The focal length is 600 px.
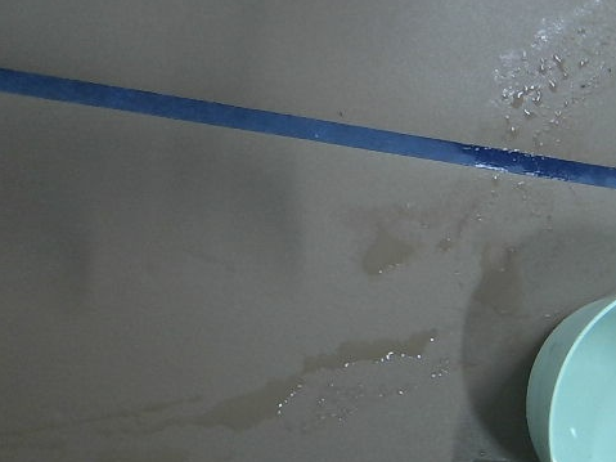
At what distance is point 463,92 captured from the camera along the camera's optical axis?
27.6cm

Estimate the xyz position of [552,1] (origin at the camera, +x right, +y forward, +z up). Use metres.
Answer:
(0.119, 0.282, 0.112)

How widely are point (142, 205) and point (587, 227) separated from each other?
0.677 ft

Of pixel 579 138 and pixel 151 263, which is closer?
pixel 151 263

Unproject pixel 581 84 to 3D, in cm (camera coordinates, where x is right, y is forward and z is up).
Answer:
(13.4, 28.2, 7.2)

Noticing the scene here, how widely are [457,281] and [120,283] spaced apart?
0.148 meters

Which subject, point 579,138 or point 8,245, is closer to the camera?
point 8,245

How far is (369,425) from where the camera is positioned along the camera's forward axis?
268mm

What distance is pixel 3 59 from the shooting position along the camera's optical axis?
256 millimetres

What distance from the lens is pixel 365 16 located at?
0.272m

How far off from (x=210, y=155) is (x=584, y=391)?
0.661 ft

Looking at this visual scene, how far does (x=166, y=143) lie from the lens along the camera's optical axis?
26.2 cm

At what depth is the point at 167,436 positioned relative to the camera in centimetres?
25.9

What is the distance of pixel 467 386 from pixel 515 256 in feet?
0.211

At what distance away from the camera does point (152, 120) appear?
0.858ft

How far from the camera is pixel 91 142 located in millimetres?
259

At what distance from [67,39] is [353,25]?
12.4 cm

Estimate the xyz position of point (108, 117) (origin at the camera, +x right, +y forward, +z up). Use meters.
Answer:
(-0.085, 0.260, 0.048)

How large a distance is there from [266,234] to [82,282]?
79 millimetres

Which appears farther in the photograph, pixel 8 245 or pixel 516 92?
pixel 516 92

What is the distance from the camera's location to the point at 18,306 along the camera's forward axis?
0.254m
